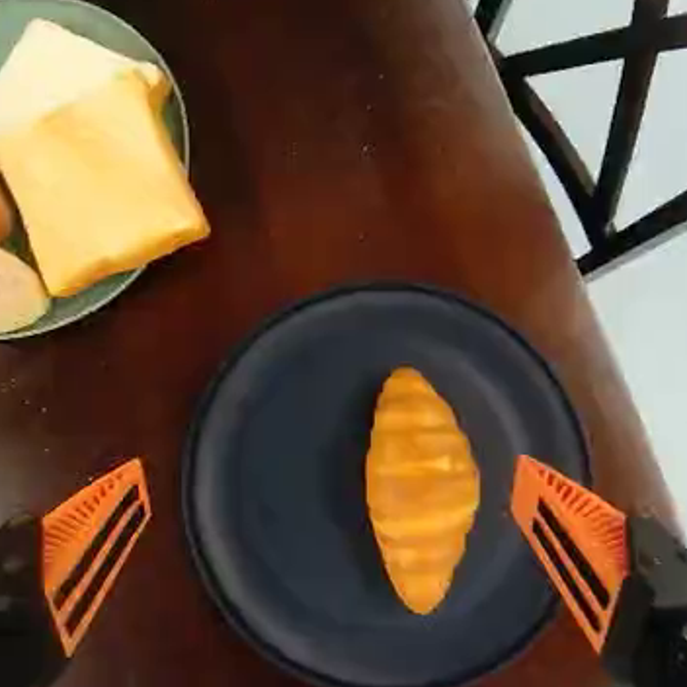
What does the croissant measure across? 0.067 m
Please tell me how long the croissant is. 0.142 m
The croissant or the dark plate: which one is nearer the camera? the croissant
